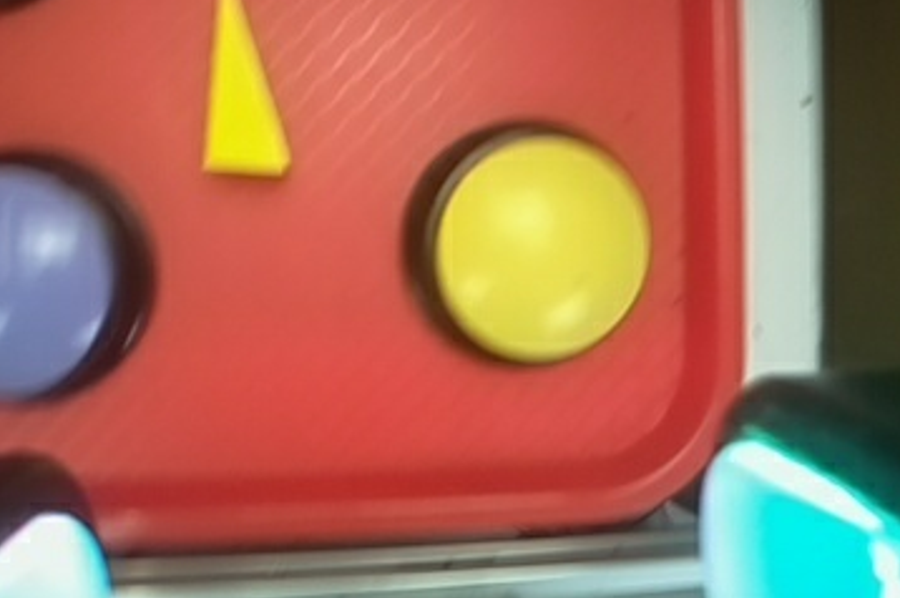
Does the width of the yellow button fall short of 2 in? Answer: No
Going by the photo, to move the red tray @ (287, 403) to where the yellow button is, would you go right or left? Answer: right
In the image, should the yellow button move up or down to reach the red tray @ (287, 403)? Answer: down
